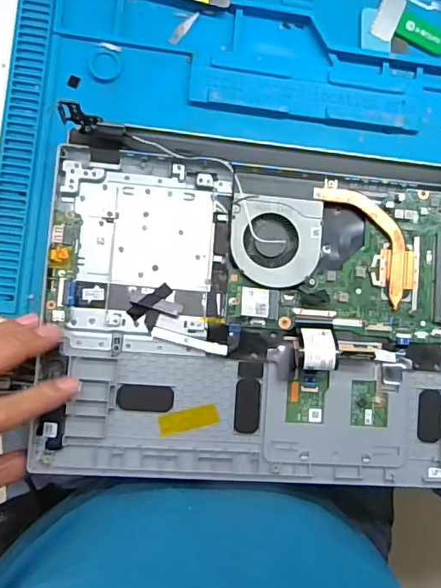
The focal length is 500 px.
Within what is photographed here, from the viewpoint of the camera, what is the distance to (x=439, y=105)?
41.2 cm

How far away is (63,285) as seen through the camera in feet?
1.22

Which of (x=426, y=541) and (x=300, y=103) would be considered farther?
(x=426, y=541)

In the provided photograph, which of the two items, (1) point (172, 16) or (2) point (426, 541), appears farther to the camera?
(2) point (426, 541)

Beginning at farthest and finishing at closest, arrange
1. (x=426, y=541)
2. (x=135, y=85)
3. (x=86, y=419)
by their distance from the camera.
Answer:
(x=426, y=541) → (x=135, y=85) → (x=86, y=419)

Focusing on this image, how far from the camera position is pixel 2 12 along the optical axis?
1.343 feet

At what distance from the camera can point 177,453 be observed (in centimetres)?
36.4

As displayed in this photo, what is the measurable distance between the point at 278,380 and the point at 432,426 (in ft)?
0.41

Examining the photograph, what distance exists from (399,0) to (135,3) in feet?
0.72

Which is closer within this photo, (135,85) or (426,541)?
(135,85)

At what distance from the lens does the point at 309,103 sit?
1.319 ft

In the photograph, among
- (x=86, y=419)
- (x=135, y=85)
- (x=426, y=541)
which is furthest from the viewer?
(x=426, y=541)

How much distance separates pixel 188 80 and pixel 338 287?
0.20 meters

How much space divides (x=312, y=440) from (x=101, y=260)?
206mm

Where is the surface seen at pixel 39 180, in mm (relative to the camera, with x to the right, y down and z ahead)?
(-136, -85, 393)

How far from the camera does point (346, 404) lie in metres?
0.37

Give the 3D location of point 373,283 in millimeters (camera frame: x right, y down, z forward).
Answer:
(119, -8, 378)

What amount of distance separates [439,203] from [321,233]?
10.0cm

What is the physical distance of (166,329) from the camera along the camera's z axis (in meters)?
0.37

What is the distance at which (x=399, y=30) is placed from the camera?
418 millimetres

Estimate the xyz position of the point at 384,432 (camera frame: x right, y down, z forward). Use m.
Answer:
(0.126, 0.107, 0.370)

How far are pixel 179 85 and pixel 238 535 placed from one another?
332 millimetres

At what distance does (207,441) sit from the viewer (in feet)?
1.20
